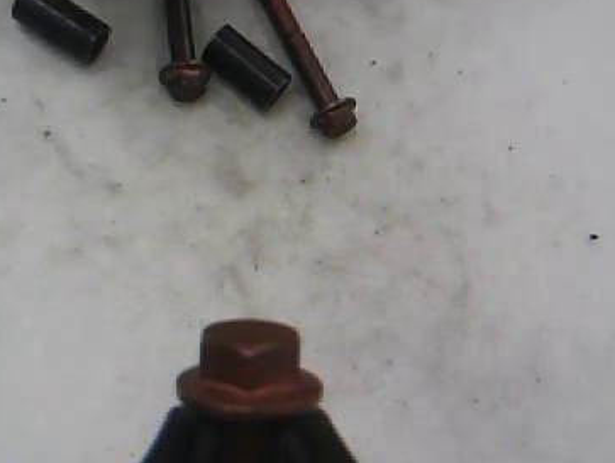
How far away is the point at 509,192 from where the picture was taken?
0.35 meters

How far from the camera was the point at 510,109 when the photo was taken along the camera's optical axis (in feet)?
1.20

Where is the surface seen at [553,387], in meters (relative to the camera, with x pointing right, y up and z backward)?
(0.097, -0.062, -0.336)

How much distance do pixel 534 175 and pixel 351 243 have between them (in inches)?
3.45

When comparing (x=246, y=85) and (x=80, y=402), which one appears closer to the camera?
(x=80, y=402)

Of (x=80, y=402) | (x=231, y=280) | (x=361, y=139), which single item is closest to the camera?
(x=80, y=402)

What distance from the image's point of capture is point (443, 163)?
1.149 feet

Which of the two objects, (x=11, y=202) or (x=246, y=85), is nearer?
(x=11, y=202)

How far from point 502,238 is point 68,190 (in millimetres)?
175

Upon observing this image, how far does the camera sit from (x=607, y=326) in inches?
13.72

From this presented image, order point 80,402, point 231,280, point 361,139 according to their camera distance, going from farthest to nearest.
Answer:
point 361,139 → point 231,280 → point 80,402

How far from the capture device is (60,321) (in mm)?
296

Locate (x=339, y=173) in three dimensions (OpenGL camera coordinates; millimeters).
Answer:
(13, 23, -338)

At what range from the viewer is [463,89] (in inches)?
14.23

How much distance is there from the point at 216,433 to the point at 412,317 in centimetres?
22.9

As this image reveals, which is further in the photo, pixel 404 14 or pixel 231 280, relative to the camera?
pixel 404 14

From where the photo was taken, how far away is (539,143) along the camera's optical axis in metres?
0.36

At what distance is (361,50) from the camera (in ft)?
1.17

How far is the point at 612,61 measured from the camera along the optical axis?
0.38 meters

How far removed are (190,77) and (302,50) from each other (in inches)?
1.94

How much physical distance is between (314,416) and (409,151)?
0.25 metres

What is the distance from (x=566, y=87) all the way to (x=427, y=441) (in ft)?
0.55

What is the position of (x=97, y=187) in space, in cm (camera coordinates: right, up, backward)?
(-8.0, 1.7, -31.2)
